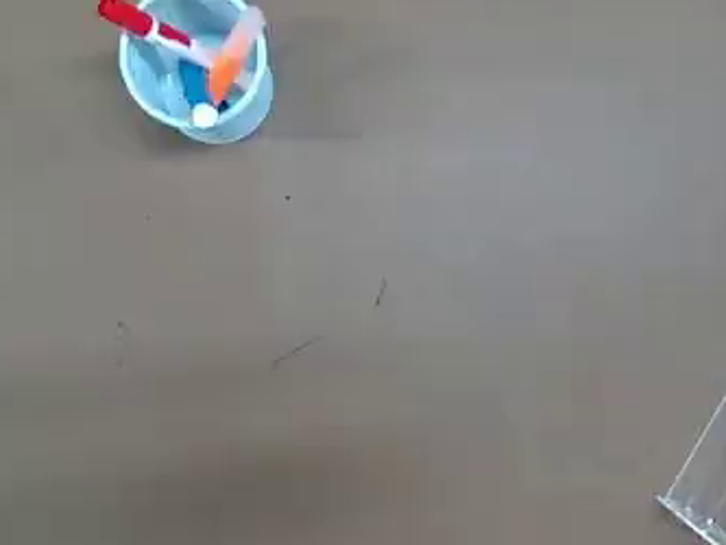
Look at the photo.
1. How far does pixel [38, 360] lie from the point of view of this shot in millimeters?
Around 630 millimeters.
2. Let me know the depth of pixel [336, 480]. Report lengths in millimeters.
Around 629 millimeters.
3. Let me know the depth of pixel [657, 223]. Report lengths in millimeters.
Around 623 millimeters.
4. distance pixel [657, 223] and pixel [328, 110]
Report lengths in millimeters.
Around 258 millimeters.
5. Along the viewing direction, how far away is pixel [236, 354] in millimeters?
Around 628 millimeters.
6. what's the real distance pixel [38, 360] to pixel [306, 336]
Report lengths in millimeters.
Around 199 millimeters.
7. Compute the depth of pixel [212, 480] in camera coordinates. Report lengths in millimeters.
Around 630 millimeters.
